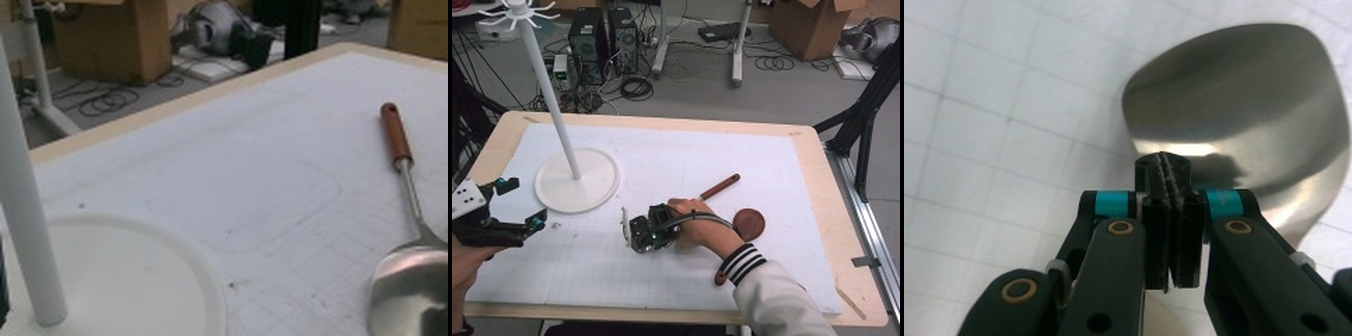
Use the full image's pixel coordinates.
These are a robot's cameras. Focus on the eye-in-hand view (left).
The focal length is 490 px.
[request] Depth reading at the spatula blade at (x=431, y=301)? I need it in centimetres. Answer in JSON.
[reply] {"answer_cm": 30.4}
[request] Depth reading at pixel (x=269, y=309)? I need it in centimetres. Answer in JSON.
[reply] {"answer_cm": 29.8}
[request] Depth reading at pixel (x=19, y=92)? I need it in centimetres. Answer in JSON.
[reply] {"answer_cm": 228.6}
[request] Depth reading at pixel (x=317, y=231)? I need it in centimetres. Answer in JSON.
[reply] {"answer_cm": 36.8}
[request] Depth reading at pixel (x=63, y=198)? I need it in centimetres. Answer in JSON.
[reply] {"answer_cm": 40.8}
